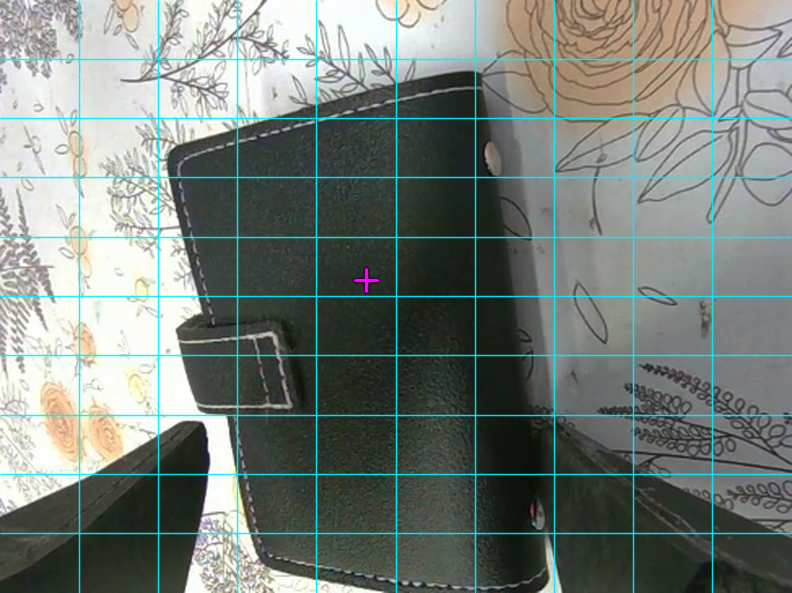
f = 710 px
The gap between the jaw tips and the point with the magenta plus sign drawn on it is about 0.034m.
